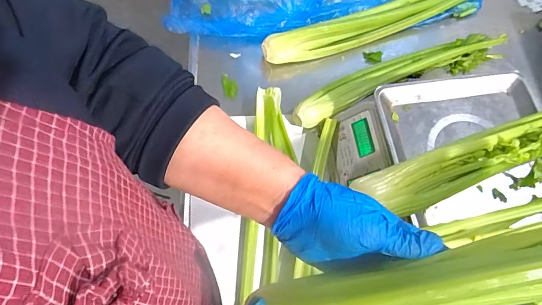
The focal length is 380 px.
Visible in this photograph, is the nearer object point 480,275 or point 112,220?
point 112,220

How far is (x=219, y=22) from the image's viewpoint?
689mm

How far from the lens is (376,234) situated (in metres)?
0.286

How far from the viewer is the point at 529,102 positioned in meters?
0.581

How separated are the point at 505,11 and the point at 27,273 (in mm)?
923

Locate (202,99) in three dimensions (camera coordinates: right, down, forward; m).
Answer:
(-0.058, -0.045, 0.321)

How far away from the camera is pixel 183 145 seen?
30.1 cm

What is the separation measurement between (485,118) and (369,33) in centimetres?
26.3

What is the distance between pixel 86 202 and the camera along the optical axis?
19.1cm

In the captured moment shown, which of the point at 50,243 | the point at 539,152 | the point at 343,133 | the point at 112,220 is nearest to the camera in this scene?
the point at 50,243

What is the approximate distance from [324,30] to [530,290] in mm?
511

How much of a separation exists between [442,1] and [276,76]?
1.174ft

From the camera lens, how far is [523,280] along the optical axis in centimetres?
27.1

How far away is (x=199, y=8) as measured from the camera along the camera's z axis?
2.426 ft

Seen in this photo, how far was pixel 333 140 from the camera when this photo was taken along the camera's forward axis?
61.9 cm

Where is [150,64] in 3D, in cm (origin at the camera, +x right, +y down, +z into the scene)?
(-9.8, -7.1, 30.6)

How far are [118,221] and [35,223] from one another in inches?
1.94

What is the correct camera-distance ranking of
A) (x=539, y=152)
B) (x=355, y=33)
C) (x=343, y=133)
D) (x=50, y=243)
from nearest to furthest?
(x=50, y=243) < (x=539, y=152) < (x=343, y=133) < (x=355, y=33)

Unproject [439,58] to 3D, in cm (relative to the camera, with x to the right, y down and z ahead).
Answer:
(30.5, -17.0, 68.3)

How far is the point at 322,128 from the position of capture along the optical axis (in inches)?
24.92

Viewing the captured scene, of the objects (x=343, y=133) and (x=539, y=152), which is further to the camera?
(x=343, y=133)

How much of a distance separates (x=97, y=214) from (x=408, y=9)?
27.57 inches

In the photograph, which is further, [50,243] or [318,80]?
[318,80]
